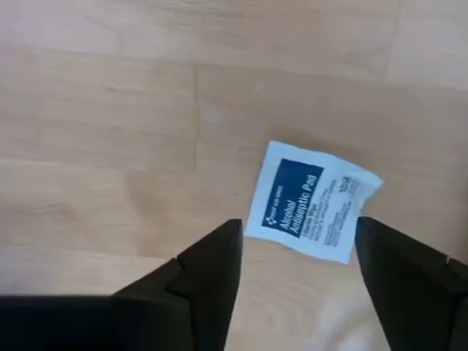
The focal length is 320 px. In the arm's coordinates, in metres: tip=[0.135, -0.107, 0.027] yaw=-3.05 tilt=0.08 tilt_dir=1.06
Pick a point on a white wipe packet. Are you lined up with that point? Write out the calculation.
White wipe packet: pixel (315, 188)
Where the gripper would land: (294, 183)
Error right in the image ≈ 0.010 m
Error up in the image ≈ -0.002 m
Image right, in the arm's axes = (cos(yaw), sin(yaw)) = (cos(-3.05), sin(-3.05)) = (-0.996, -0.091)
Image up, in the arm's axes = (-sin(yaw), cos(yaw)) = (0.091, -0.996)
Move = error right × image right + error up × image up = 0.010 × (-0.996, -0.091) + (-0.002) × (0.091, -0.996) = (-0.010, 0.001) m
New position = tip + move = (0.135, -0.107) + (-0.010, 0.001) = (0.125, -0.106) m
Distance to move = √((-0.010)² + 0.001²) = 0.010 m
Lined up (within 0.02 m)? 0.010 < 0.02, so yes
